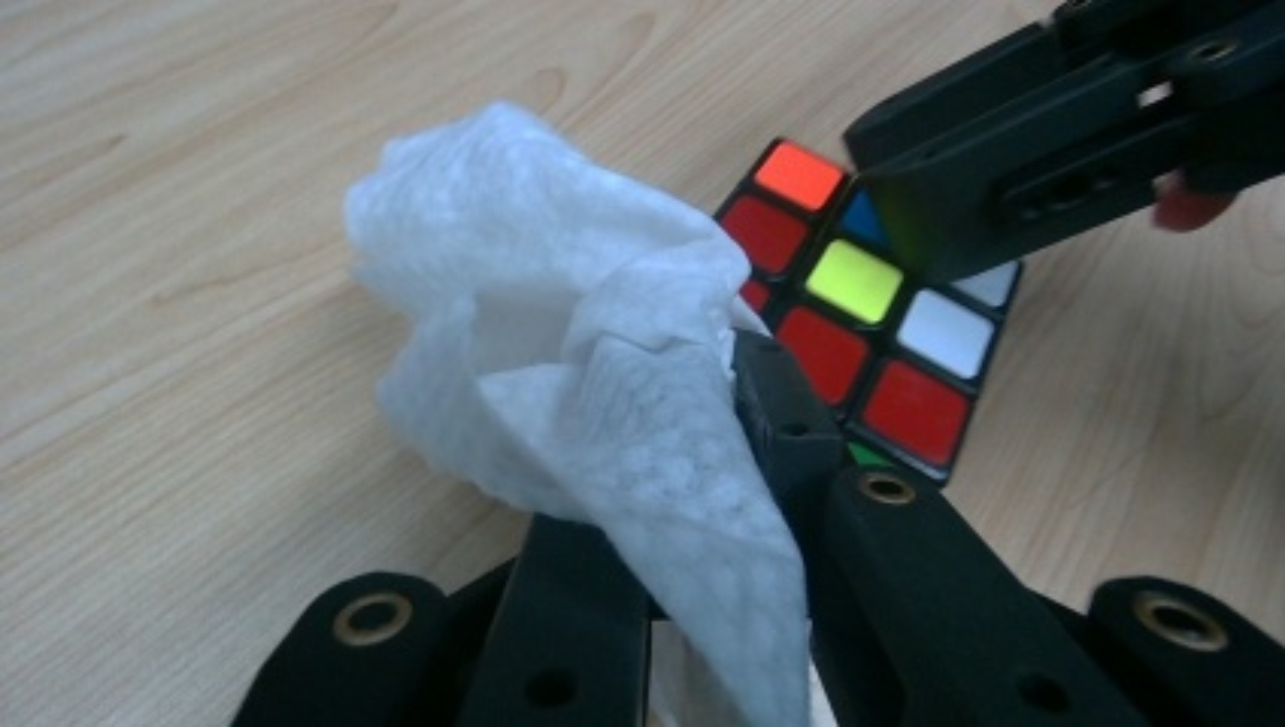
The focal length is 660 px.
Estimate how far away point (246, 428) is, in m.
0.147
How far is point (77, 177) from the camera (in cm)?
17.6
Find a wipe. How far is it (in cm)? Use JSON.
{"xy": [589, 377], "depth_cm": 7.3}
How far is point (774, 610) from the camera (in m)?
0.059
